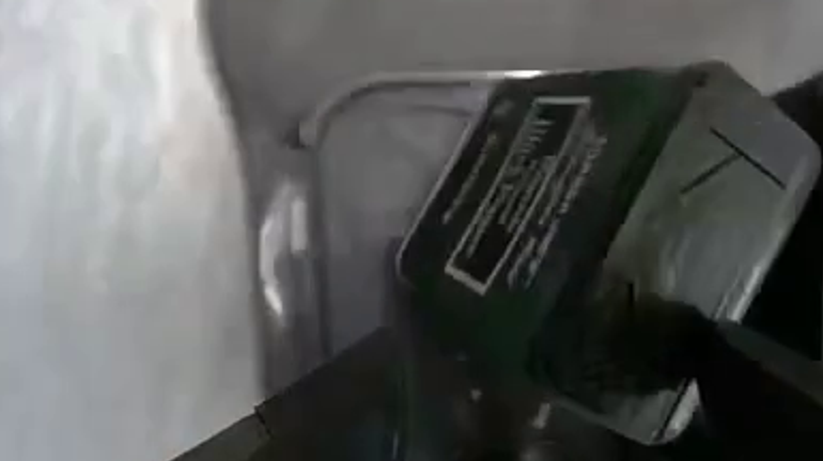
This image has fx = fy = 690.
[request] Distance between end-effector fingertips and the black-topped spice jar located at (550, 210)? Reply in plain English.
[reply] The distance separating the black-topped spice jar located at (550, 210) from the fingertips is 23 millimeters.
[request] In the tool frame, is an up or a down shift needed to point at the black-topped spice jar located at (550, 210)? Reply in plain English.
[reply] In the tool frame, the vertical direction toward the black-topped spice jar located at (550, 210) is up.
